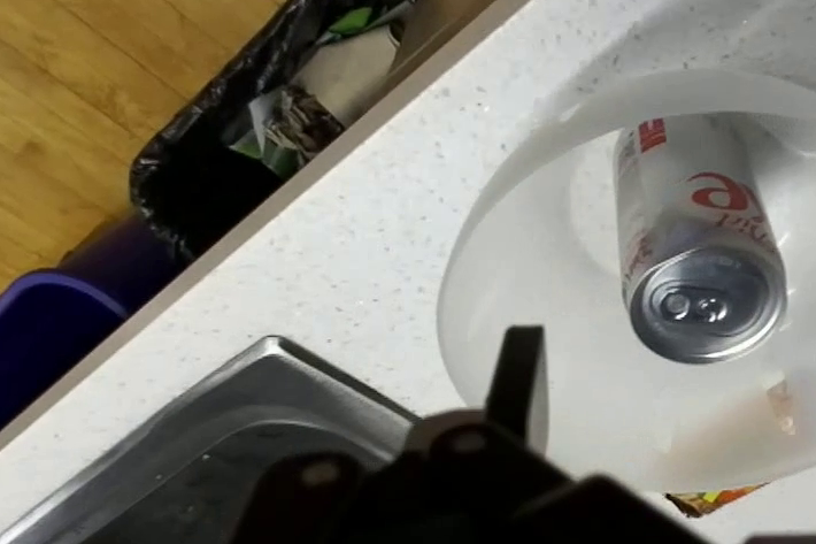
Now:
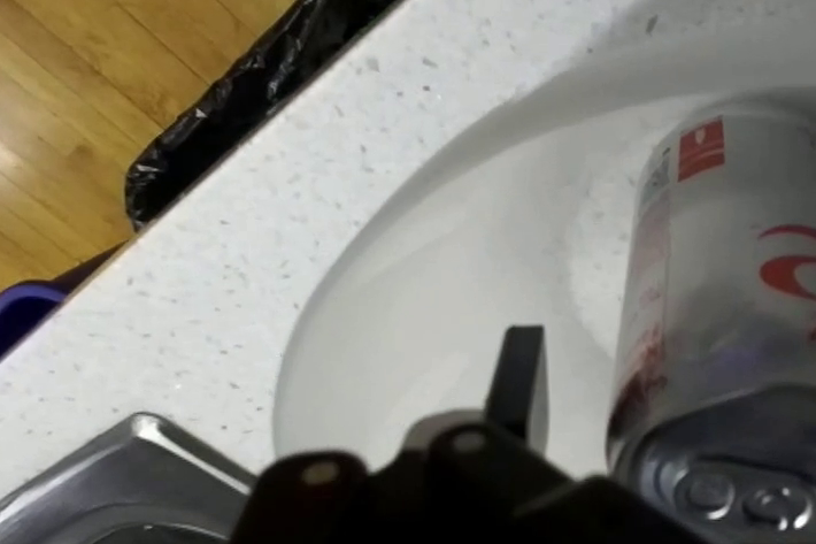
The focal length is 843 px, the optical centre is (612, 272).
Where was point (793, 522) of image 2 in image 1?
[718, 316]
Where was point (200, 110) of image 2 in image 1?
[197, 107]
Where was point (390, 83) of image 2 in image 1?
[456, 102]
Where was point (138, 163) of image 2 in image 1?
[141, 158]
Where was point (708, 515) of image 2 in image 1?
[675, 317]
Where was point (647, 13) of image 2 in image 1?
[613, 53]
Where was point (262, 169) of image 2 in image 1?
[370, 161]
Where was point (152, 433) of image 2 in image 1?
[277, 350]
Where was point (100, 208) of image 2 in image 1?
[54, 201]
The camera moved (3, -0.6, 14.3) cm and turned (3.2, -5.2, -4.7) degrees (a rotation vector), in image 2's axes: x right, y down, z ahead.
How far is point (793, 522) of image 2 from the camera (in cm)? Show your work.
Match in image 1: (718, 316)
Lens distortion: small
Corrected for the turn = (718, 316) rotated by (-3.2, 5.2, 4.7) degrees = (791, 376)
Shift in y = 376 - 522 = -146 px
Pixels from centre = 376 - 272 = 104 px
Depth = (focal length * move down - pixels from centre * move ahead) / shift = (843 * (-0.6) - 104 * 14.3) / (-146) = (-505.8 - 1487.2) / (-146) = -1993 / (-146) = 13.7 cm
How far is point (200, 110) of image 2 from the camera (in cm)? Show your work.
Match in image 1: (197, 107)
Lens distortion: small
Corrected for the turn = (197, 107) rotated by (-3.2, 5.2, 4.7) degrees = (304, 132)
Shift in x = 304 - 200 = 104 px
Pixels from centre = 304 - 612 = -308 px
Depth = (focal length * move right - pixels from centre * move ahead) / shift = (843 * 3 - (-308) * 14.3) / 104 = (2529 - (-4404.4)) / 104 = 6933.4 / 104 = 66.7 cm
